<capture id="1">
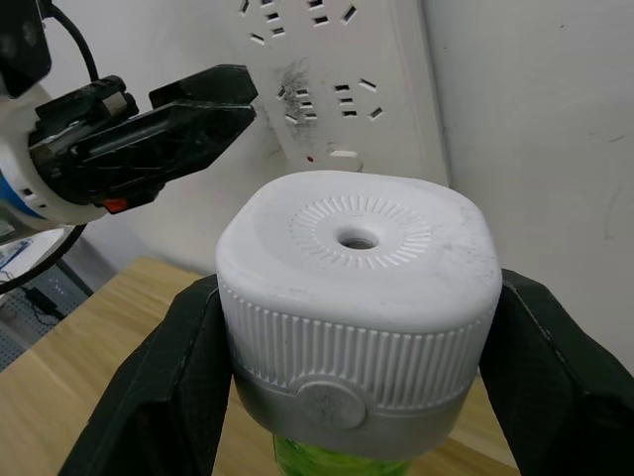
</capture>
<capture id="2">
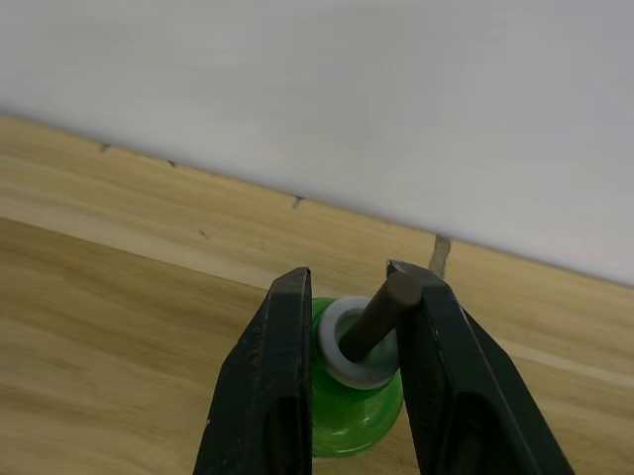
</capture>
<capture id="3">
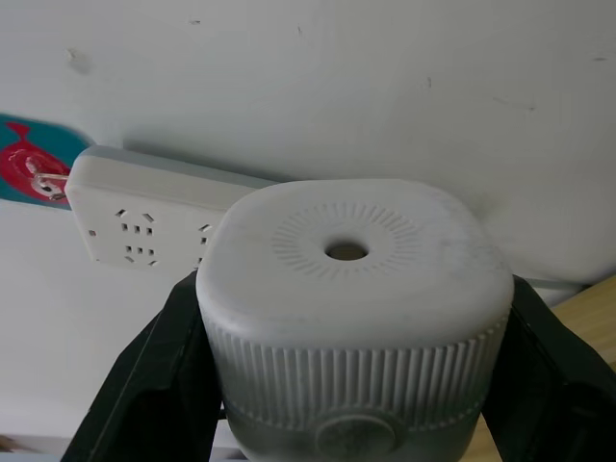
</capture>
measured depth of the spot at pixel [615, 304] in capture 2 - 22.1 cm
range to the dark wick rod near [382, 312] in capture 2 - 7.4 cm
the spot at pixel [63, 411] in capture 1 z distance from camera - 45.1 cm
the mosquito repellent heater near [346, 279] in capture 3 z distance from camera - 6.4 cm
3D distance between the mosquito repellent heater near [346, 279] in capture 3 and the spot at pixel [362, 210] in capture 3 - 2.3 cm
